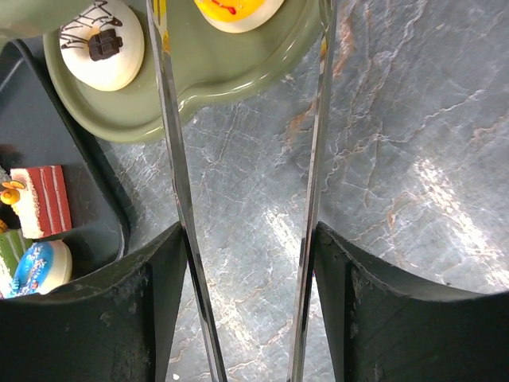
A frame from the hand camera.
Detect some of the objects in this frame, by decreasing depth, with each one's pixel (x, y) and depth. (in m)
- black tray: [36, 130], 0.313 m
- red cake slice: [42, 208], 0.287 m
- blue donut: [33, 268], 0.283 m
- white donut: [114, 73], 0.234 m
- green plate: [211, 65], 0.222 m

